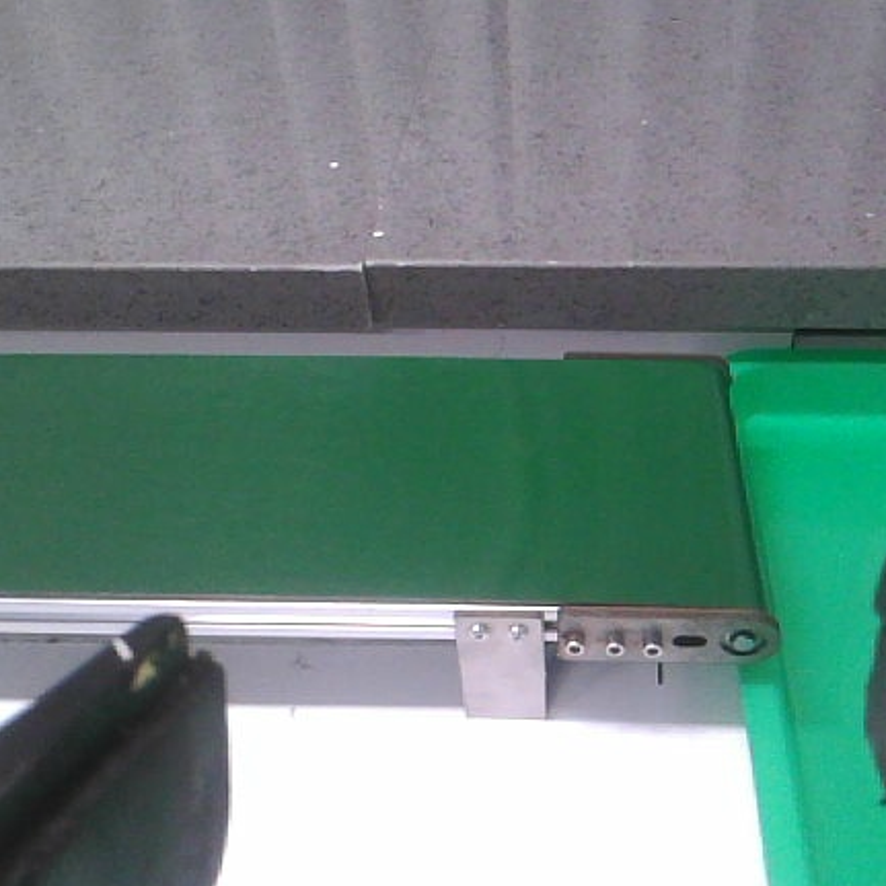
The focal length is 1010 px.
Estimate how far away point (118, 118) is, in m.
0.660
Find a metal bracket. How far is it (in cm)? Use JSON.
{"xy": [498, 646], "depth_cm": 38.7}
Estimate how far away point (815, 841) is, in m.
0.376
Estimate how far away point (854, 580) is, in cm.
46.9
